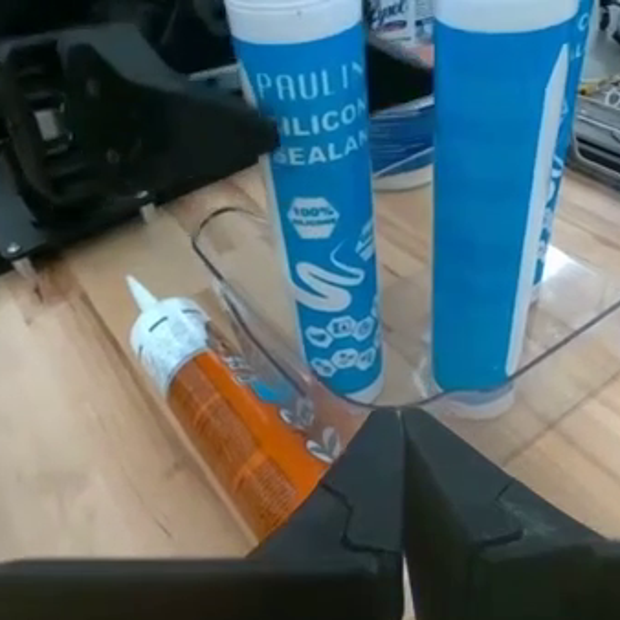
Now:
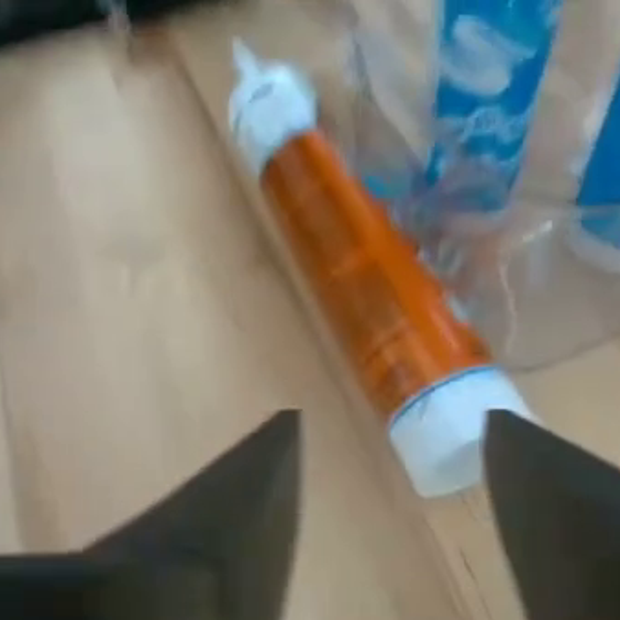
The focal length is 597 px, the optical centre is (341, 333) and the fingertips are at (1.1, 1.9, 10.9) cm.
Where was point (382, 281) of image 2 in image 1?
[278, 471]
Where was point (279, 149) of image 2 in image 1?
[180, 369]
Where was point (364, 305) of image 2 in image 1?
[267, 493]
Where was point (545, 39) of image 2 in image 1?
[368, 265]
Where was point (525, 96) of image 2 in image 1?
[366, 305]
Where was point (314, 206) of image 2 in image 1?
[217, 416]
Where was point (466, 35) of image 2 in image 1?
[307, 274]
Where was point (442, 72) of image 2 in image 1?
[297, 298]
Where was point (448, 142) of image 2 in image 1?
[316, 347]
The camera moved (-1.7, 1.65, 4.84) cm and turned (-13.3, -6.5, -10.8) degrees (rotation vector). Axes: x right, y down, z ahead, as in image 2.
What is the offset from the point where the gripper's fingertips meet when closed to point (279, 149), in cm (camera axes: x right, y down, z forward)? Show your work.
In image 1: (180, 369)
Lens distortion: small
With the camera's turn undone = (180, 369) rotated by (13.3, 6.5, 10.8) degrees = (258, 206)
Disparity in y = 206 - 149 = 57 px
Pixels from centre = 206 - 333 = -127 px
Depth = (focal length * move down - pixels from centre * move ahead) / disparity = (597 * 1.65 - (-127) * 4.84) / 57 = (985.05 - (-614.68)) / 57 = 1599.73 / 57 = 28.1 cm
Right of the camera = (x - centre x) * depth / focal length = (279 - 341) * 28.1 / 597 = -2.9 cm
Down from the camera = (y - centre y) * depth / focal length = (149 - 333) * 28.1 / 597 = -8.7 cm
From the fingertips = (right, down, depth) - fingertips = (-2.9, -8.7, 28.1) - (1.1, 1.9, 10.9) = (-4.0, -10.6, 17.2) cm
If I closed now, would that point be between the fingertips? no
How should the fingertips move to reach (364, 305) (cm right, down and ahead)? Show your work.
In image 1: (267, 493)
Lens distortion: small
With the camera's turn undone = (267, 493) rotated by (13.3, 6.5, 10.8) degrees = (322, 341)
Disparity in x = 322 - 364 = -42 px
Pixels from centre = 322 - 341 = -19 px
Depth = (focal length * move right - pixels from centre * move ahead) / disparity = (597 * (-1.7) - (-19) * 4.84) / (-42) = (-1014.9 - (-91.96)) / (-42) = -922.94 / (-42) = 22.0 cm
Right of the camera = (x - centre x) * depth / focal length = (364 - 341) * 22.0 / 597 = 0.8 cm
Down from the camera = (y - centre y) * depth / focal length = (305 - 333) * 22.0 / 597 = -1.0 cm
From the fingertips = (right, down, depth) - fingertips = (0.8, -1.0, 22.0) - (1.1, 1.9, 10.9) = (-0.3, -2.9, 11.1) cm
If I closed now, would that point be between the fingertips? no
